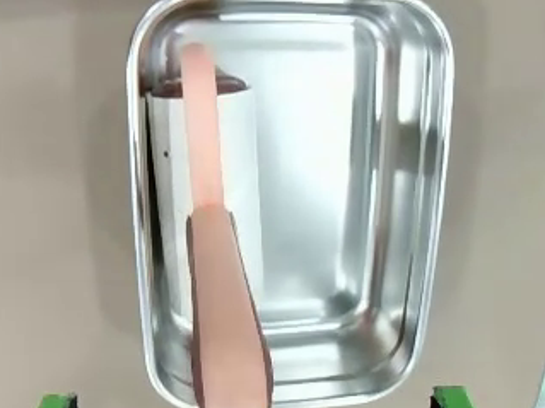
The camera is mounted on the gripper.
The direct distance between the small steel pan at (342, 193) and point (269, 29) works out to 8.9cm.
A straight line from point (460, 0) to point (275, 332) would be 19.5cm long.
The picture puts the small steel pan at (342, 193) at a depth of 31.0cm.
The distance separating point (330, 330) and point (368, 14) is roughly 16.3cm.
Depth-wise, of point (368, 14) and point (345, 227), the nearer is point (368, 14).
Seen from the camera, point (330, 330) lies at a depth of 32.5cm.
